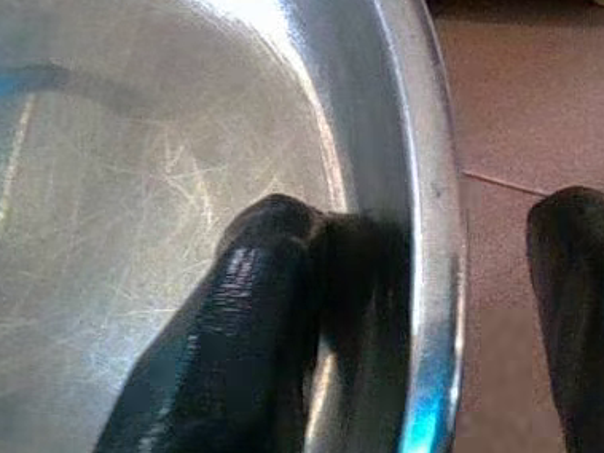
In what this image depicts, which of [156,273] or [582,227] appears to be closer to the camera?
[582,227]

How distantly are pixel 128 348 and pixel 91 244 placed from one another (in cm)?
2.3

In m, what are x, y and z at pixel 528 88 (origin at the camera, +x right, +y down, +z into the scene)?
(0.090, -0.055, 0.243)

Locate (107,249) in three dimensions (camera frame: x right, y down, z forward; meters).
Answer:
(-0.036, 0.004, 0.127)

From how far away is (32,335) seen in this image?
128mm

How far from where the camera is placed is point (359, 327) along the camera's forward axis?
92 millimetres

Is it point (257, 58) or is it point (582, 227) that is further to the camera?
point (257, 58)

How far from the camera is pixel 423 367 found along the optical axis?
0.212 ft

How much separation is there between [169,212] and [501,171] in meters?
0.125

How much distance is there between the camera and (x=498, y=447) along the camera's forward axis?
0.136 metres

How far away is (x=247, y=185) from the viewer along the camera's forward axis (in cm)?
11.8

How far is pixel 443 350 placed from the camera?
0.215 feet

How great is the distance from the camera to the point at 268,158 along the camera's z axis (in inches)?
4.60

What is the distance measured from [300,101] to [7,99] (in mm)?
71

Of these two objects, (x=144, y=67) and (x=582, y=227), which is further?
(x=144, y=67)

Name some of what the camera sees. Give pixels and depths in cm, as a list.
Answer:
- bowl (109, 117): 13.5 cm

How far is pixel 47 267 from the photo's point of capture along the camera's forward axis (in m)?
0.131
